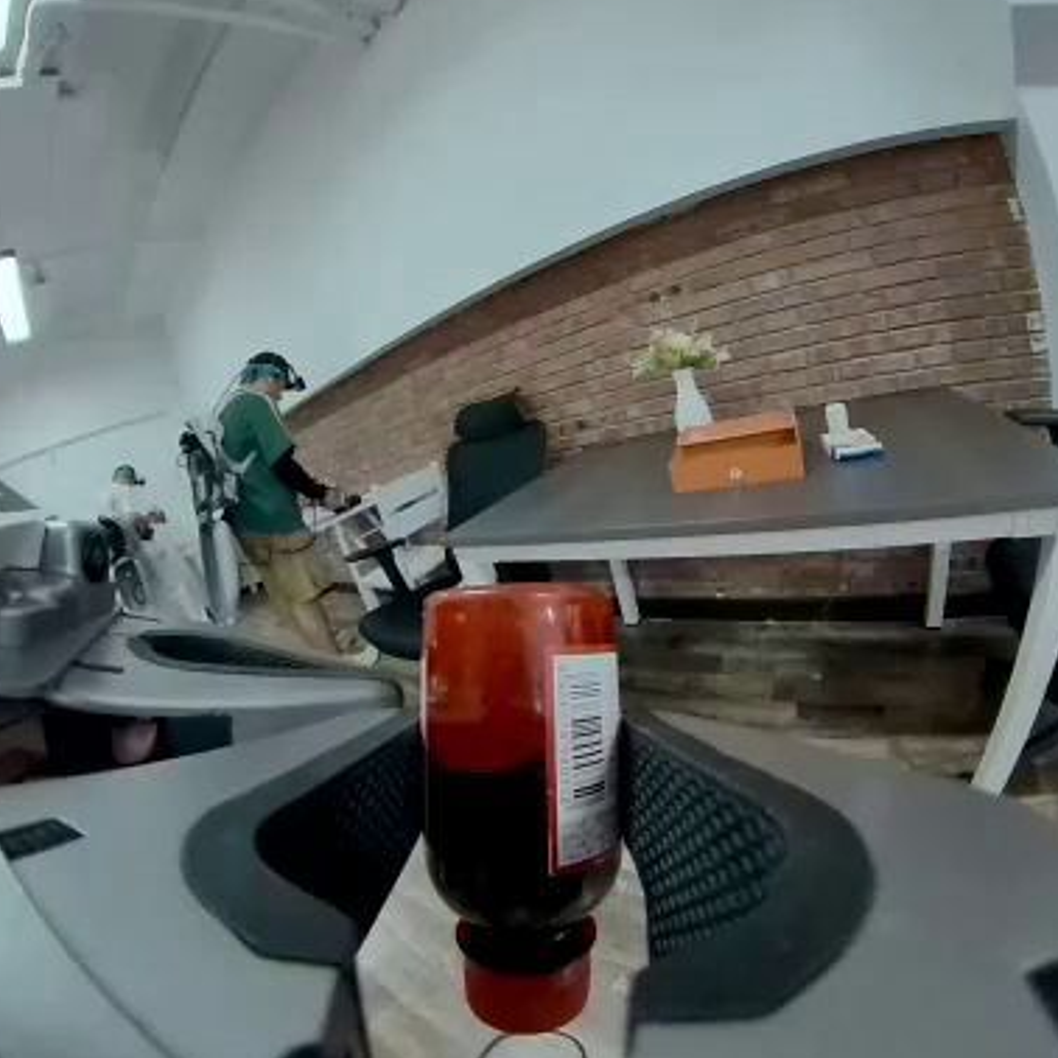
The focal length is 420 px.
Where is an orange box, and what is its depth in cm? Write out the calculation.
Location: (709, 446)
Opposite edges: (669, 462), (799, 443)
Size in the image = √((799 − 669)² + (462 − 443)²) = 131 px
True size ≈ 26.2 cm
Depth = focal length × true size / size in the image = 420 × 26.2 / 131 = 84.0 cm
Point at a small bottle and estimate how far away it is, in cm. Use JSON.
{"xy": [522, 664], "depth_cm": 8.5}
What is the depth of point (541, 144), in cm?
108.8
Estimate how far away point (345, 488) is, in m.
2.50
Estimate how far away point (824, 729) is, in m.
0.88
